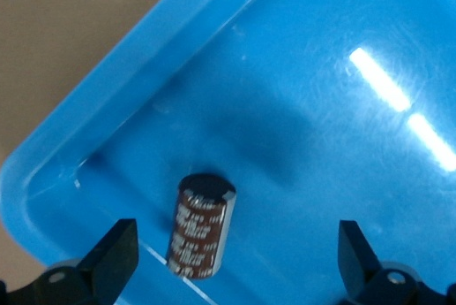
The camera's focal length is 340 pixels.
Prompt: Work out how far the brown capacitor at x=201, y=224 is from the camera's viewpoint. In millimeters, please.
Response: Roughly 163 mm.

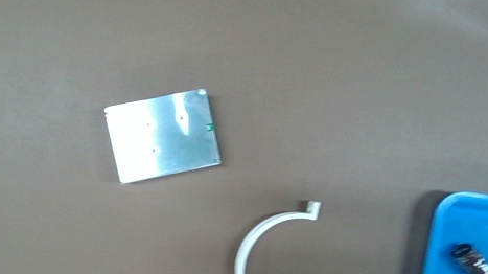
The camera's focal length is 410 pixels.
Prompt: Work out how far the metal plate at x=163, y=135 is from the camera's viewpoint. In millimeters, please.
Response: Roughly 518 mm.

